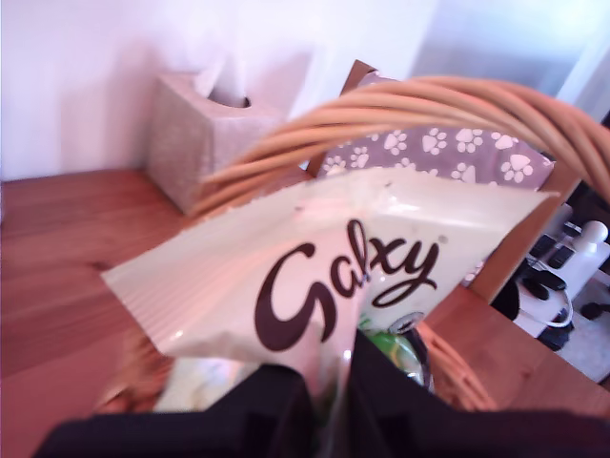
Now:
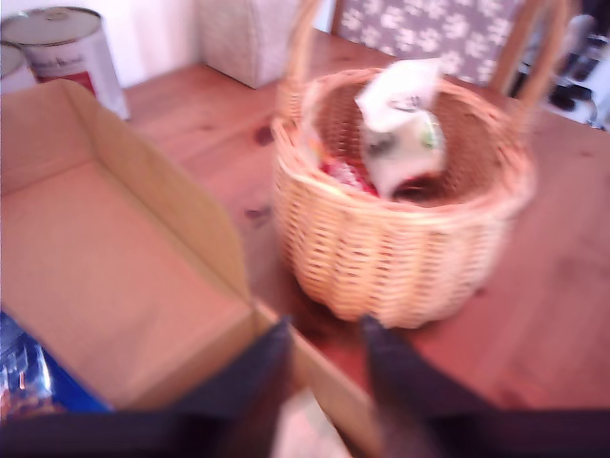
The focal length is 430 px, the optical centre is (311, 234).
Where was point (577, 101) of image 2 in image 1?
[550, 291]
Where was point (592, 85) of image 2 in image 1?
[566, 277]
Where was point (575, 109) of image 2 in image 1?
[548, 299]
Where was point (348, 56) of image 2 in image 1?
hidden
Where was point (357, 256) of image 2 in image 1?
out of view
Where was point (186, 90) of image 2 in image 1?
[102, 201]
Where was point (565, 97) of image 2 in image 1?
[540, 284]
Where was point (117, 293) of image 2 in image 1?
out of view
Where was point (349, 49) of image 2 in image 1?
hidden
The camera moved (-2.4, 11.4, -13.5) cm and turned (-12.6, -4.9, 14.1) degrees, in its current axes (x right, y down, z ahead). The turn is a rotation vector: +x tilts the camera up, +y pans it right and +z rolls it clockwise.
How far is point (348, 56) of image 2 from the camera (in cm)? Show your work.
Match in image 1: hidden, so can't triangulate
Depth ~ 69.4 cm
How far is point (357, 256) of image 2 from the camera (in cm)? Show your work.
Match in image 1: out of view, so can't triangulate
Depth ~ 27.6 cm
